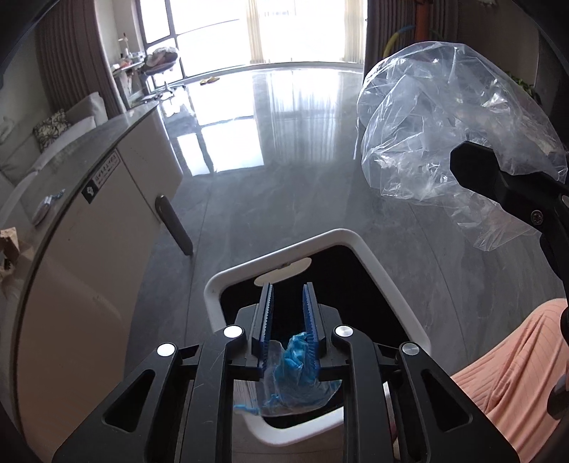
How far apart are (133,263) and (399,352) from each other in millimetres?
425

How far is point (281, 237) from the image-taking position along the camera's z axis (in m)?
0.604

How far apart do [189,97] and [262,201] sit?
2.135 meters

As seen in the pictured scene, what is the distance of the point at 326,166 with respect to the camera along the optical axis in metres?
0.801

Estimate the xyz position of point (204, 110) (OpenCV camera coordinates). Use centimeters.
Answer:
(-65.0, -103.8, 144.9)

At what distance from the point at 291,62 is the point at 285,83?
135.9cm

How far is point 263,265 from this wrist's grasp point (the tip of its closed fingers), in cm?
12.3

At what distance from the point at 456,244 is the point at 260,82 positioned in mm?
2323

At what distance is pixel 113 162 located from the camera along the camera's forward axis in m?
0.269

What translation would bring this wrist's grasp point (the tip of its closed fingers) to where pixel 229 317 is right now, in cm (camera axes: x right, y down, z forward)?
(-6.0, 4.8, 8.9)

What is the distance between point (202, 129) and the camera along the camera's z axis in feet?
3.862

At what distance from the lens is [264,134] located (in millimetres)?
1015

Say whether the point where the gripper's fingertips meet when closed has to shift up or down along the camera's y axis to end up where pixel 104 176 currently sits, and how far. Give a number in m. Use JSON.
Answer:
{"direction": "up", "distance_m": 0.137}

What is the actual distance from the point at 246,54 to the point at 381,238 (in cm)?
343.3

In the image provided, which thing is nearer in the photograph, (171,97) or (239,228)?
(239,228)

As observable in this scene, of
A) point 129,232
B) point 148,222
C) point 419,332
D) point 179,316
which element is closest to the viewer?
point 419,332

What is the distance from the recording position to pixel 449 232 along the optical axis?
1.883ft

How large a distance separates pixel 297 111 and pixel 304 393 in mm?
1431

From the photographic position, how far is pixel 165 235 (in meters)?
0.642

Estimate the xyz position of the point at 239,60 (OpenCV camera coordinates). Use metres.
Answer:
(-0.701, -2.738, 2.461)

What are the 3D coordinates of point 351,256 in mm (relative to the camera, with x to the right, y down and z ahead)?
(78, 19, 252)

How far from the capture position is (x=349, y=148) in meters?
0.880

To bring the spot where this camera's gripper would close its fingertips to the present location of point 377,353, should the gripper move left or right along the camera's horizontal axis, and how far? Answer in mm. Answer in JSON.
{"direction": "right", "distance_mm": 33}

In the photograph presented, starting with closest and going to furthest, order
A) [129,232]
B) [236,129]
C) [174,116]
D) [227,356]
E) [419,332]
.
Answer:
[227,356], [419,332], [129,232], [236,129], [174,116]

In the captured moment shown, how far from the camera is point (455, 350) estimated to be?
0.367 m

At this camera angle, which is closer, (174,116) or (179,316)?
(179,316)

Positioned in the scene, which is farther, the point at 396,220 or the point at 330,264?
the point at 396,220
